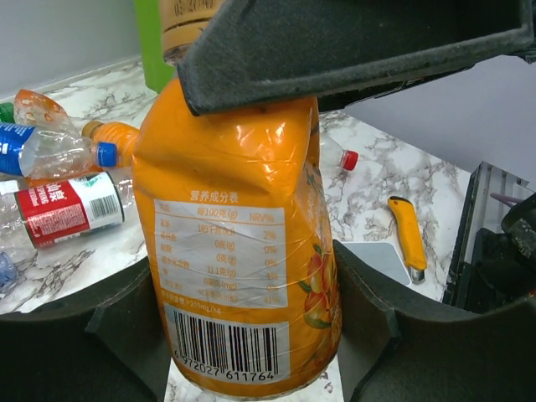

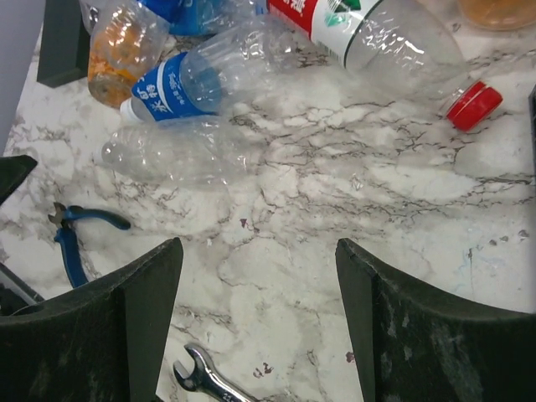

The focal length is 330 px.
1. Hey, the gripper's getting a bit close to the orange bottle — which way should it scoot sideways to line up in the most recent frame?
right
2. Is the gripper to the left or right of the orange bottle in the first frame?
right
